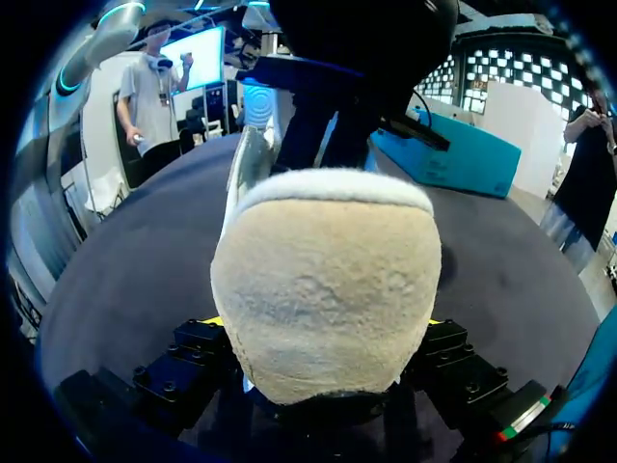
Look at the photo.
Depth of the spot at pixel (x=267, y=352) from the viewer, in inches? The camera is 2.1 in from the spot at pixel (x=267, y=352).
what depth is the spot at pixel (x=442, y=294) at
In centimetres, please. 15.1 cm.
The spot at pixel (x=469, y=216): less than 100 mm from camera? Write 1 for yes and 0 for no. 0
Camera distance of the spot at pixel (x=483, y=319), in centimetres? Roughly 12.5 cm.
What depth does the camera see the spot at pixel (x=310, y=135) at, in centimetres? The camera is 10.8 cm from the spot at pixel (x=310, y=135).
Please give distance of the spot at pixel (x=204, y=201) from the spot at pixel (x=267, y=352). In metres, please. It's about 0.283 m.
